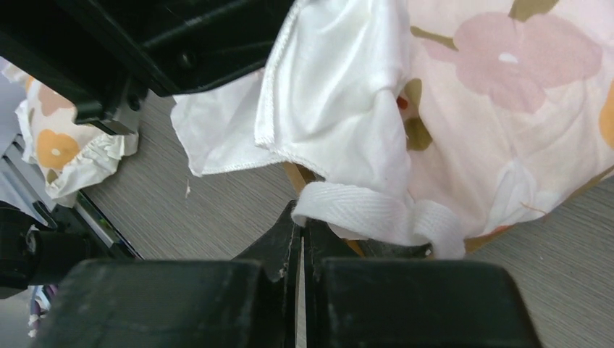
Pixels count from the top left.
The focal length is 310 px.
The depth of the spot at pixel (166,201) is 389 millimeters.
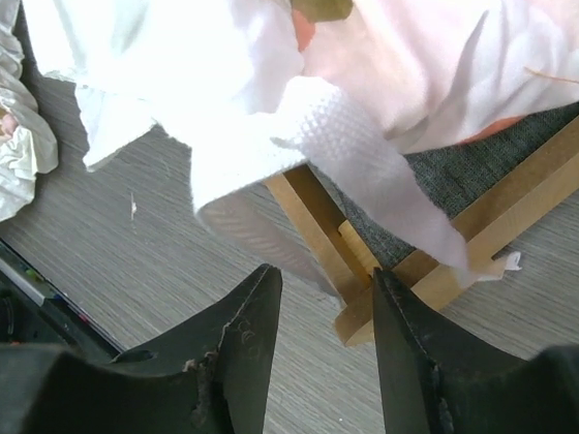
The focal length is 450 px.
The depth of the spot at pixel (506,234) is 169 millimeters.
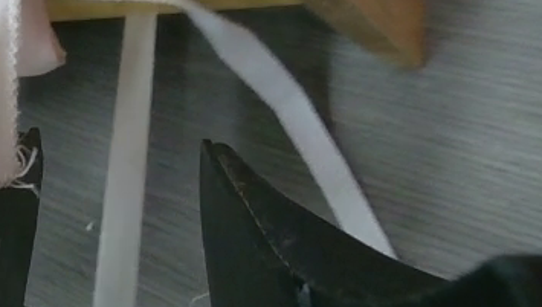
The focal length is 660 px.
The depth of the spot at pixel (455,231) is 209 millimeters.
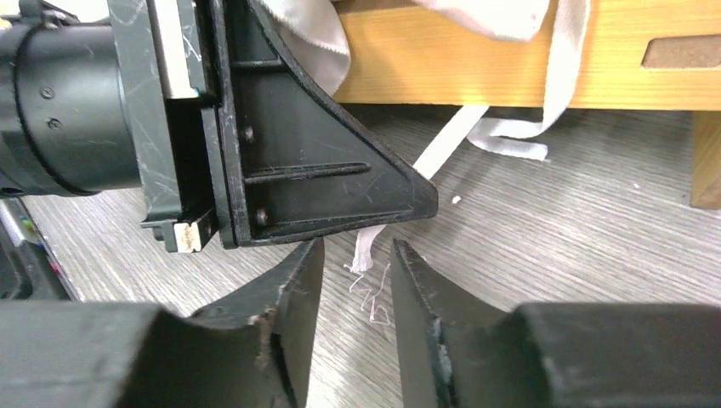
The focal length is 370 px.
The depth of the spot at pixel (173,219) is 106 millimeters.
